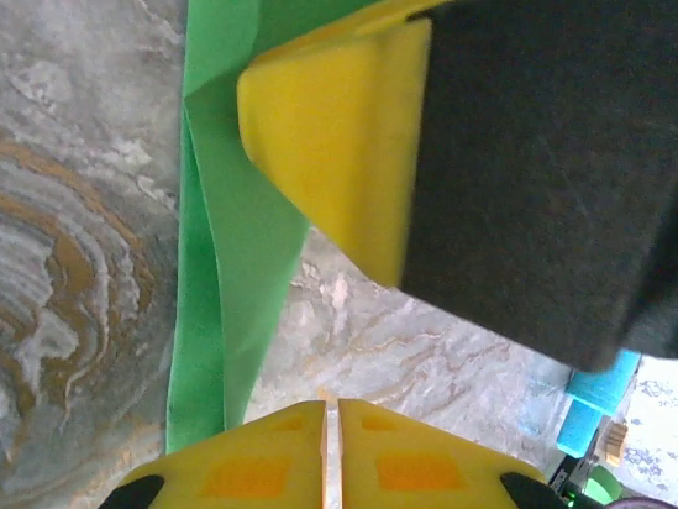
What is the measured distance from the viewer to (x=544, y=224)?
0.058 m

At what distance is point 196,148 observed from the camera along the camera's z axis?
8.3cm

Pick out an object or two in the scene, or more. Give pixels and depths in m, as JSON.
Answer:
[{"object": "paper", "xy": [231, 232], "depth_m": 0.093}]

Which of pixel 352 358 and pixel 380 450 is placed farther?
pixel 352 358

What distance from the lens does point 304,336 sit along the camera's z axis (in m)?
0.120

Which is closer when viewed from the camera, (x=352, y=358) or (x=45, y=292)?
(x=45, y=292)

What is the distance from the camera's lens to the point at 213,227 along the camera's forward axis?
8.9 cm

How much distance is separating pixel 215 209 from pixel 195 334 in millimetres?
25

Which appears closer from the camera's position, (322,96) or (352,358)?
(322,96)

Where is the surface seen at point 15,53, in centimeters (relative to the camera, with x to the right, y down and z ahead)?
(-4.2, -2.6, 6.1)

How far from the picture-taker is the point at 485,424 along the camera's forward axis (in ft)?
0.791

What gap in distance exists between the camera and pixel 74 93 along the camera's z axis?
0.220ft

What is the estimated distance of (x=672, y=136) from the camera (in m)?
0.048

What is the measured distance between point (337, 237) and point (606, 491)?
58.3cm

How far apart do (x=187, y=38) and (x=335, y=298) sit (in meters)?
0.071

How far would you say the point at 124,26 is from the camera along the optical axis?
0.070 m

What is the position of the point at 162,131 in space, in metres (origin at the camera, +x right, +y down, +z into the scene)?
(-0.029, -0.020, 0.079)
